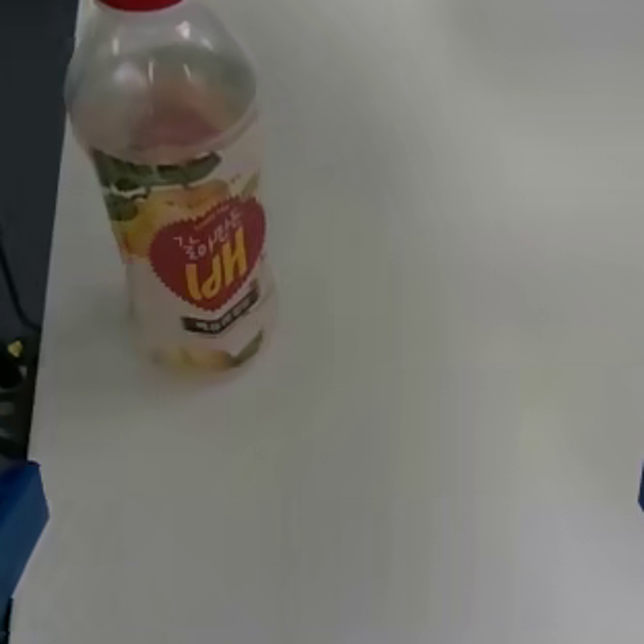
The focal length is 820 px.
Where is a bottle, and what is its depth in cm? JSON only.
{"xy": [168, 118], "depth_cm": 26.3}
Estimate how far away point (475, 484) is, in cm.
34.6
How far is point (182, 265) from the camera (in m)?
0.311
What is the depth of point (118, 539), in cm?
32.2
